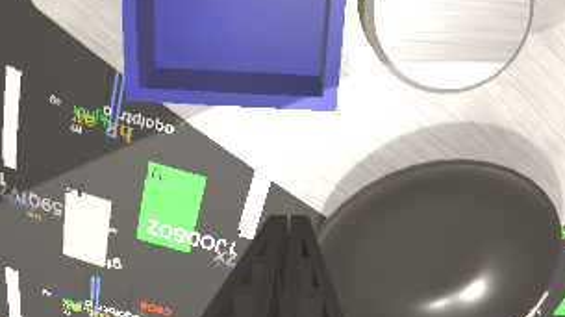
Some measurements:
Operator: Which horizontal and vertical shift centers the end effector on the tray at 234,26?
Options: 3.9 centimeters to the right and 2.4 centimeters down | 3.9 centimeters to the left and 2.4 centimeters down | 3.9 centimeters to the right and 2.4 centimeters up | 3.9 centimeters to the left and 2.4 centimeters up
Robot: 3.9 centimeters to the left and 2.4 centimeters up
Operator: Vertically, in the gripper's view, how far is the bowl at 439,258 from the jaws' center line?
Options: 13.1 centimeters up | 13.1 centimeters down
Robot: 13.1 centimeters down
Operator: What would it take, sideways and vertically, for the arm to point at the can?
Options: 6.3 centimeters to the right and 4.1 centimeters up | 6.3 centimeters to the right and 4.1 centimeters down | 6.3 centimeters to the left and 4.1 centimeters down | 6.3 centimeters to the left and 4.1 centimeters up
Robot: 6.3 centimeters to the right and 4.1 centimeters up
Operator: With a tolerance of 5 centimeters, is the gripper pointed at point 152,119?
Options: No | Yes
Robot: No
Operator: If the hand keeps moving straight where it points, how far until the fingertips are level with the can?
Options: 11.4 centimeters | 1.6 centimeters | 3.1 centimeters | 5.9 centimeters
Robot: 11.4 centimeters
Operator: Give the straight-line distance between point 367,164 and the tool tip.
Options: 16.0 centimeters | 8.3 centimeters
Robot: 16.0 centimeters
